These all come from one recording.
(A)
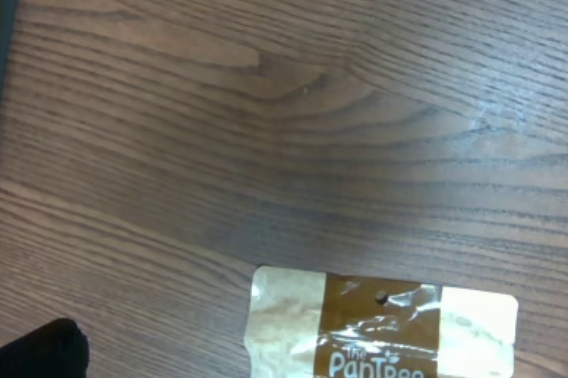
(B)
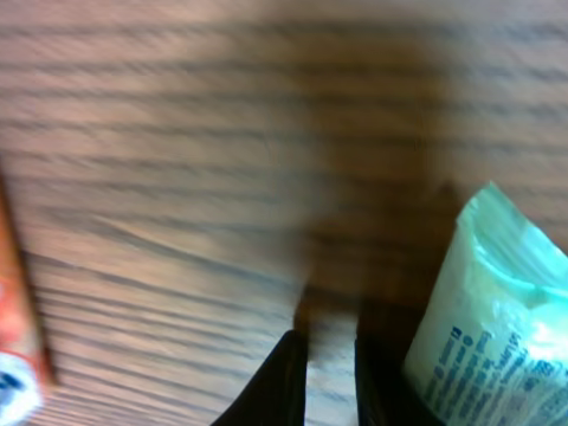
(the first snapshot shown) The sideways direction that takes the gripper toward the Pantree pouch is right.
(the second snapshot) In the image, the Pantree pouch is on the left.
